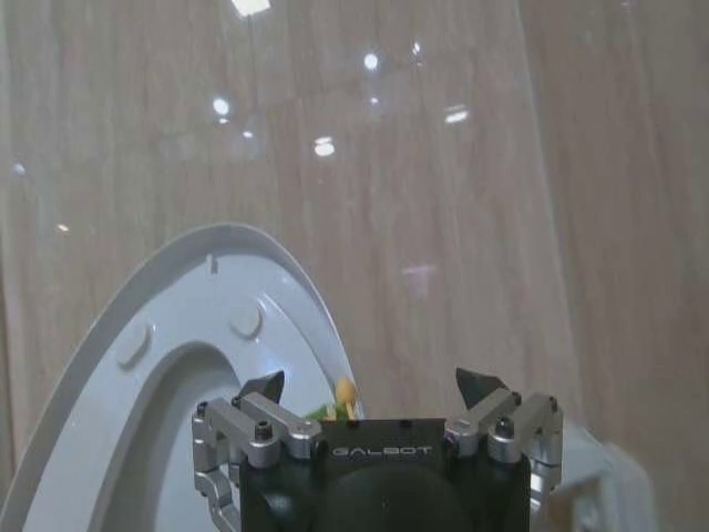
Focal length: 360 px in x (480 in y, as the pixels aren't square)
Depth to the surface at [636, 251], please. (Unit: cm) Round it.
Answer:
40cm
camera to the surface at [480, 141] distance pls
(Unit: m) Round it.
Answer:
0.59m
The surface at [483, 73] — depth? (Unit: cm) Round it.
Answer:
60cm
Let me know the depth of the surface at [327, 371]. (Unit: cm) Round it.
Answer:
32cm
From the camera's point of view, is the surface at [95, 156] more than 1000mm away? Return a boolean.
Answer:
False
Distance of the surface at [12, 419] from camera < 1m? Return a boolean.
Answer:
True
